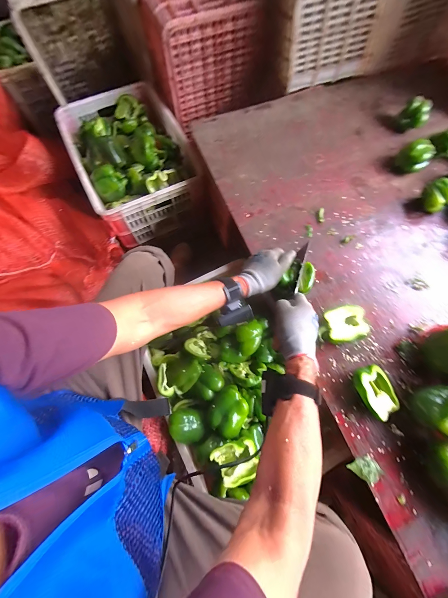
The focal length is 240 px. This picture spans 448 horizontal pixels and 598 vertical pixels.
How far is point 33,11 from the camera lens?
0.90 metres

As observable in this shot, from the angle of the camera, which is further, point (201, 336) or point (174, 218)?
point (174, 218)

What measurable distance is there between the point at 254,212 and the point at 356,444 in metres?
0.56

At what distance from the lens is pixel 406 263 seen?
583mm

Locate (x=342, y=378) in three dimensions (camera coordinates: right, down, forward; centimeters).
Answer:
(24.6, 16.3, 49.1)

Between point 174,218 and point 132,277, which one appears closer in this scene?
point 132,277

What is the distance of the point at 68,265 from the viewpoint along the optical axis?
2.872 ft

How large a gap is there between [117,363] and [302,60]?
988 mm

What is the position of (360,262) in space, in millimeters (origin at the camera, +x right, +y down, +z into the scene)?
(335, -89, 582)

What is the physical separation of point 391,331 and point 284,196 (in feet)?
1.38

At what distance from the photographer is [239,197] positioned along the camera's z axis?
64.1 cm

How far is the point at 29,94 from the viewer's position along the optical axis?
47.65 inches

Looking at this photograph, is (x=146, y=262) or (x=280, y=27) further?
(x=280, y=27)

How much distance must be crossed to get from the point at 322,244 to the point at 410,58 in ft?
2.56

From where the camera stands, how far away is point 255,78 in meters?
0.87

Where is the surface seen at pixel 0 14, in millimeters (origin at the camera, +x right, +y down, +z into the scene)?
(-1061, -1351, 1130)

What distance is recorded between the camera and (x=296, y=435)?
0.30m

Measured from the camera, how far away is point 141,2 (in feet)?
2.47

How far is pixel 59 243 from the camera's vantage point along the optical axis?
33.23 inches

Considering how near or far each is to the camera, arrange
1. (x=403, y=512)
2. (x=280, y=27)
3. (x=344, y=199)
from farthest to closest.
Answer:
1. (x=280, y=27)
2. (x=344, y=199)
3. (x=403, y=512)

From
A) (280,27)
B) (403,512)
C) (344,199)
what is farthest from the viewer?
(280,27)

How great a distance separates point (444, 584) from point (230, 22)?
53.74 inches

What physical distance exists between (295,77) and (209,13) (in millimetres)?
301
